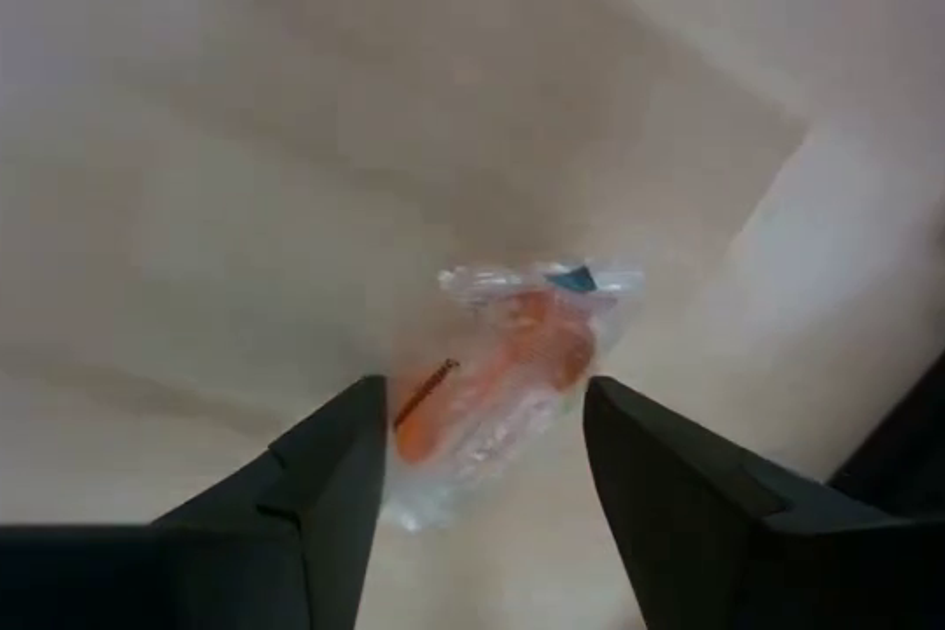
how far in front of the tool tip is the single candy near 497,380, along the approach
(in cm) -> 1.3
